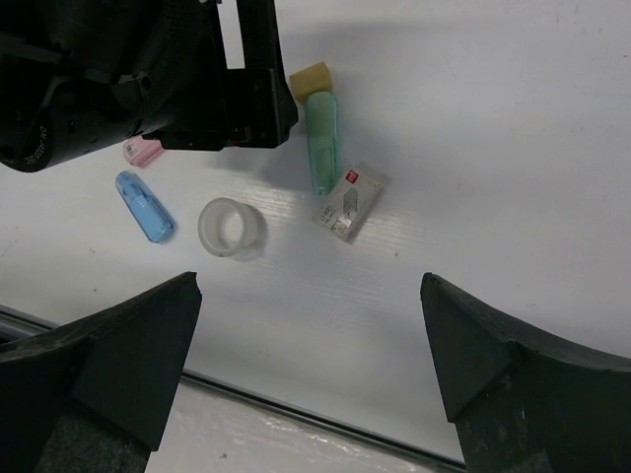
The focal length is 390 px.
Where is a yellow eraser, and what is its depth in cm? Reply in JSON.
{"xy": [312, 79], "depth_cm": 32.0}
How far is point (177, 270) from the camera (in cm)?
35.9
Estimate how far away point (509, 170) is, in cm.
27.8
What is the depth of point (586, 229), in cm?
25.9
